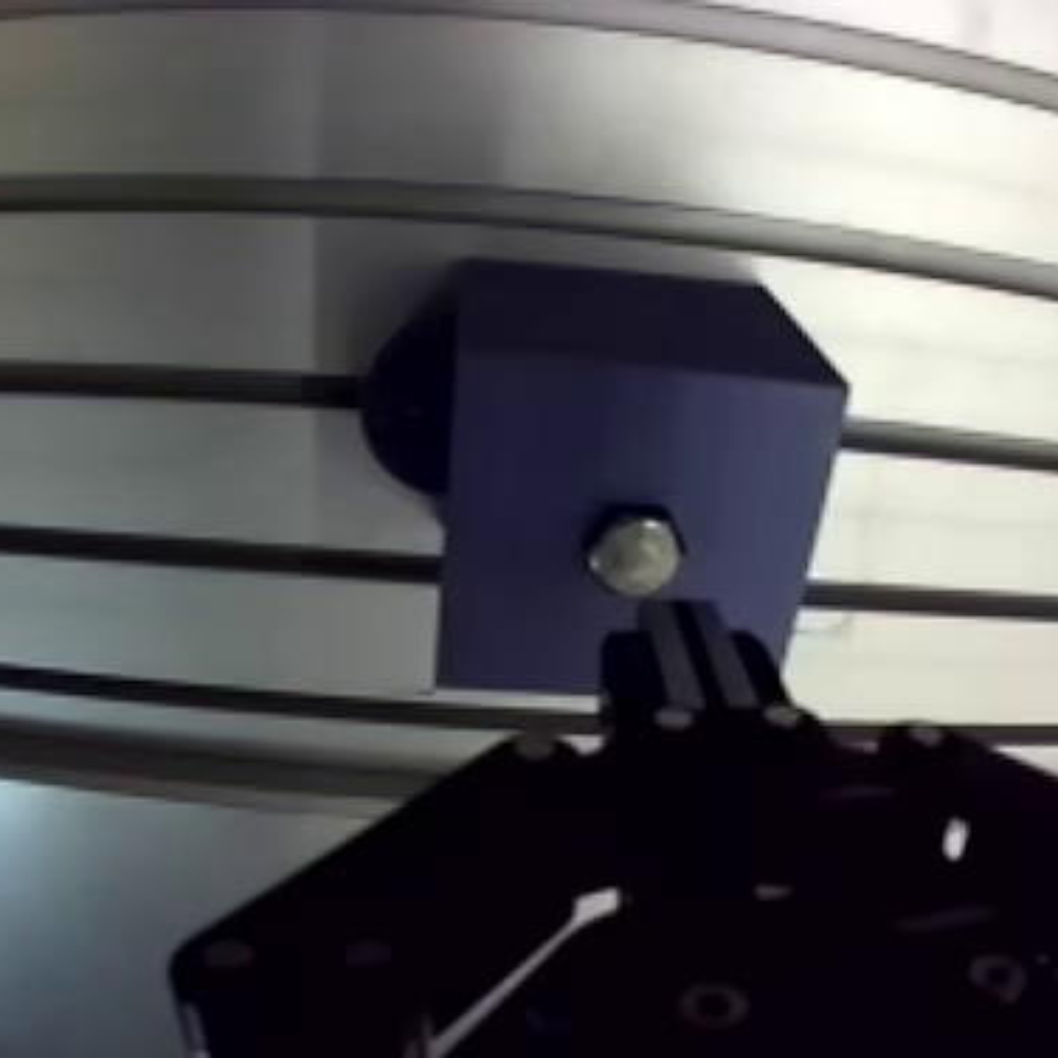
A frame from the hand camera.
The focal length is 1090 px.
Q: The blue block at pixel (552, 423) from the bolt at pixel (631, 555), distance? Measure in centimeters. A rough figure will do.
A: Best guess: 3 centimeters.
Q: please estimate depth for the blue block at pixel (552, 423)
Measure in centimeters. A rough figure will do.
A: I'd estimate 20 centimeters.
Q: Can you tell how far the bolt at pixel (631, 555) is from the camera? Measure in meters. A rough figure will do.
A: I'd estimate 0.21 meters.
